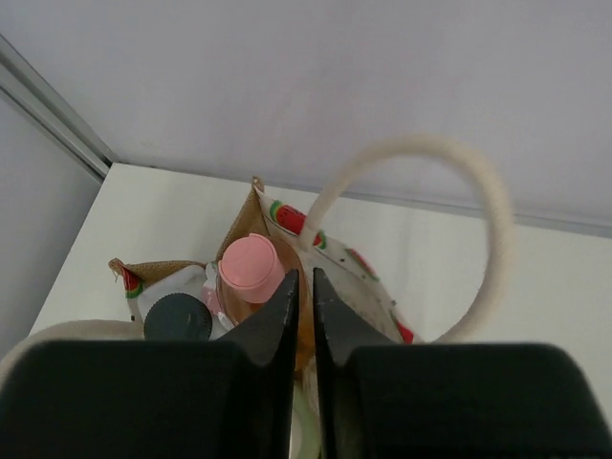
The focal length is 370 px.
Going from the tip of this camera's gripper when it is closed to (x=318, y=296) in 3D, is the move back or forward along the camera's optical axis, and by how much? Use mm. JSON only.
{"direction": "back", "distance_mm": 38}

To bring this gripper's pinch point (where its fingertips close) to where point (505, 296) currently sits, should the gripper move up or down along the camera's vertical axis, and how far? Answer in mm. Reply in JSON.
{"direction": "down", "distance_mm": 46}

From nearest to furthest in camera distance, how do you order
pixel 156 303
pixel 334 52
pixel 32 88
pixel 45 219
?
pixel 156 303
pixel 334 52
pixel 32 88
pixel 45 219

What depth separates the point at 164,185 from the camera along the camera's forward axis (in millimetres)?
447

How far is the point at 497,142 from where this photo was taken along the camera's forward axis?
1.023ft

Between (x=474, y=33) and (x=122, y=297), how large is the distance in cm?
39.6

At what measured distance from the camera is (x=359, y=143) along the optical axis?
352 mm

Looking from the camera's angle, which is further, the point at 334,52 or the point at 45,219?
the point at 45,219

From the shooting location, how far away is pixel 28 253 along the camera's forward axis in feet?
1.316

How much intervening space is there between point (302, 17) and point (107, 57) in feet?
0.581

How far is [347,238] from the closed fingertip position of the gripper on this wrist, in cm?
25.8

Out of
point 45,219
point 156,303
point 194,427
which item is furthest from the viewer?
point 45,219

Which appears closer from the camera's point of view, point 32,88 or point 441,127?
point 441,127

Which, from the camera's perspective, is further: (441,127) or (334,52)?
(441,127)

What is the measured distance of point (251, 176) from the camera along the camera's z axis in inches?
17.70

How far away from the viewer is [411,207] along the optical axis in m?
0.413

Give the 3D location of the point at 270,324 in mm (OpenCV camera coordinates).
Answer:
(-9, 22, 90)

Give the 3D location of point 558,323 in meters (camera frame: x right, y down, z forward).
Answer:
(0.236, 0.086, 0.350)

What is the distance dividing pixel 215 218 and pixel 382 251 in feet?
0.619

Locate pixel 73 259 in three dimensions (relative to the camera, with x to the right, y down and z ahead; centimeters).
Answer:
(-26.9, 3.1, 42.3)

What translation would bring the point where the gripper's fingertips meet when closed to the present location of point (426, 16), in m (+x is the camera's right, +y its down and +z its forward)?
(0.072, -0.148, 0.074)

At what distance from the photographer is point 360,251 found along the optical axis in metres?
0.396

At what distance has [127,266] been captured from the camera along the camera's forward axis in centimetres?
23.6

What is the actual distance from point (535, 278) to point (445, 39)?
256mm

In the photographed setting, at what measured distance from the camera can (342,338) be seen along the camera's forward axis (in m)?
0.080

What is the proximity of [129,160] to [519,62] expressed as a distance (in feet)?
1.405

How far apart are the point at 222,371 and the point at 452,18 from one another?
0.823ft
